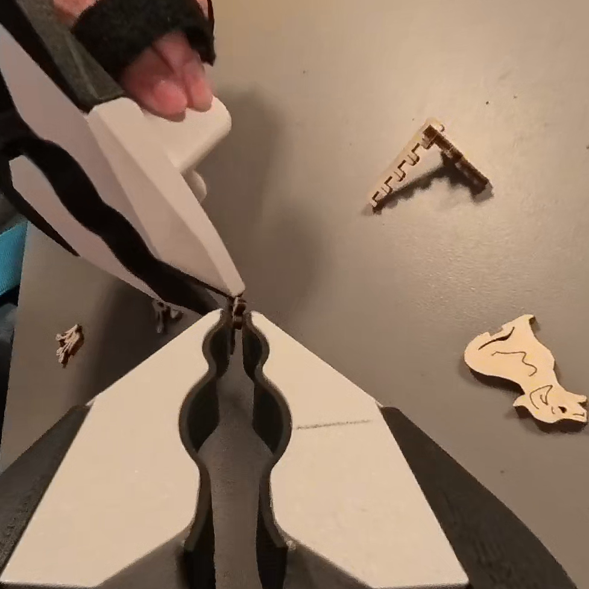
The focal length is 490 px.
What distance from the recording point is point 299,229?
190 mm

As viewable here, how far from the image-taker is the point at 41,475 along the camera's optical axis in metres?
0.073

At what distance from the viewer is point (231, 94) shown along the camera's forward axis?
253 mm

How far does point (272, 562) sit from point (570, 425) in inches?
3.27

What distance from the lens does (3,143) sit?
0.576 ft

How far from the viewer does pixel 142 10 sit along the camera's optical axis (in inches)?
5.93

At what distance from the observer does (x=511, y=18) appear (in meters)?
0.178

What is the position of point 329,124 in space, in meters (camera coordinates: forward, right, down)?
(0.205, 0.011, -0.064)

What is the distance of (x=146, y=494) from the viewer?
71 millimetres

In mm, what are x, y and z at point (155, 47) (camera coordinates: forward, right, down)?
(161, -46, -76)

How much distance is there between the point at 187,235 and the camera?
14.4 cm

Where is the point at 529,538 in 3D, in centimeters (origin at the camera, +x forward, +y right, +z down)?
(7.1, 3.3, 3.6)

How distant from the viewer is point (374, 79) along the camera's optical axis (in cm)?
20.1
